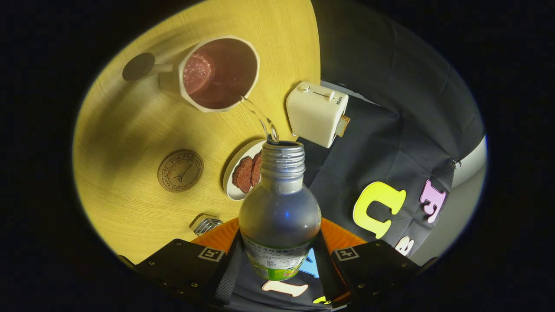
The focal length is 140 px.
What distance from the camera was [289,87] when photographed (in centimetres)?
39.0

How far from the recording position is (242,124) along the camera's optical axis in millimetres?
316

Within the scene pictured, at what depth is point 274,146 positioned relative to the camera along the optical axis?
97 mm

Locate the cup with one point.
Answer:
(219, 73)

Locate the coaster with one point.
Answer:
(180,170)

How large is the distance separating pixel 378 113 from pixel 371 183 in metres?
0.517

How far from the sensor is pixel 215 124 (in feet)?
0.821

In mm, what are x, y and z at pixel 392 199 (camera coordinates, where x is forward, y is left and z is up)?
(556, -594, -227)

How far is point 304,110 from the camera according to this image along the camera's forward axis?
0.383 m

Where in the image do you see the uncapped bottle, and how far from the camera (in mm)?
[279,208], 98 mm

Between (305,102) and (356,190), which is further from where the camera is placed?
(356,190)

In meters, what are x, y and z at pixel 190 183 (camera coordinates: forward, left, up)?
(0.253, 0.190, -0.054)

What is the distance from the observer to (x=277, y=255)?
0.313ft

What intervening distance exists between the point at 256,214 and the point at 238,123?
261 millimetres

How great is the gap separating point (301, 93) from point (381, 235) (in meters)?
0.841

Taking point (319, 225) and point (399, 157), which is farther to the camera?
point (399, 157)

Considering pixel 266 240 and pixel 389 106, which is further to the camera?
pixel 389 106

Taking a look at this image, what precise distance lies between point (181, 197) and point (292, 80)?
0.477 m

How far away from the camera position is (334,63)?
58.8 centimetres

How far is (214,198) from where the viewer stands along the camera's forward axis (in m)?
0.349

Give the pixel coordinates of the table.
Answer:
(130, 130)
